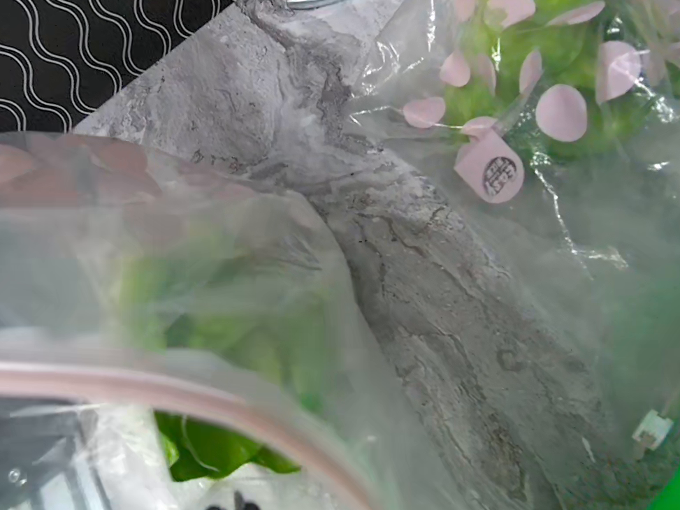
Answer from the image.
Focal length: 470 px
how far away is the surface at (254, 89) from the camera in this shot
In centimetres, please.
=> About 46.7 centimetres.
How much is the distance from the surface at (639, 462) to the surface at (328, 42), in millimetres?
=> About 397 millimetres apart.
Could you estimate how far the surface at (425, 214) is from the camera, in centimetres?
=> 36.3 centimetres, roughly.
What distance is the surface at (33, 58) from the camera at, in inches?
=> Depth: 19.1 inches.
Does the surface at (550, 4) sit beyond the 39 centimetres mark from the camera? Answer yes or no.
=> no
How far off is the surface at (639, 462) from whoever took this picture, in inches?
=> It's 10.6 inches away.
